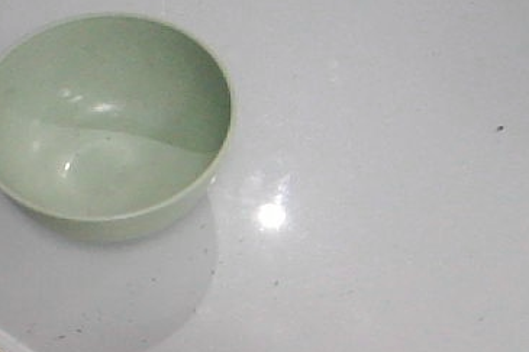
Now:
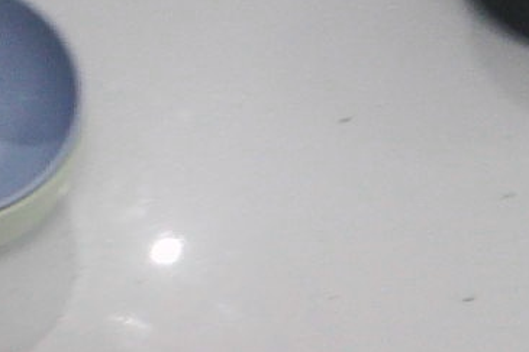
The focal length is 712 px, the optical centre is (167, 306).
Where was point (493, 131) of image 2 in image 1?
out of view
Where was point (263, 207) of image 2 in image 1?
[405, 213]
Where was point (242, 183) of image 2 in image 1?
[386, 185]
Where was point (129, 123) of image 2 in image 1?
[275, 115]
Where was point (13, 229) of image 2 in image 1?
[160, 225]
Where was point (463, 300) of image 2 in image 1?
out of view
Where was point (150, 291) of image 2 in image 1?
[283, 291]
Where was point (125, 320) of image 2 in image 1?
[257, 319]
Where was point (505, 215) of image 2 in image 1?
out of view
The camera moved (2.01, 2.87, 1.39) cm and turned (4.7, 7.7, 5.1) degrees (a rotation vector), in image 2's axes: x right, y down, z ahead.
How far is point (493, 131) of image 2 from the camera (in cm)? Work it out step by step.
Match in image 1: out of view, so can't triangulate
Depth by eye ≈ 44.2 cm
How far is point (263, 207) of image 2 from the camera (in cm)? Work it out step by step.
Match in image 1: (405, 213)
Lens distortion: small
With the camera's turn undone = (405, 213) rotated by (-4.7, -7.7, -5.1) degrees = (295, 258)
Parallax in y = 258 - 207 = 51 px
Pixels from centre = 258 - 306 = -48 px
Depth = (focal length × move down - pixels from centre × move ahead) / parallax = (712 × 2.87 - (-48) × 1.39) / 51 = (2043.44 - (-66.72)) / 51 = 2110.16 / 51 = 41.4 cm
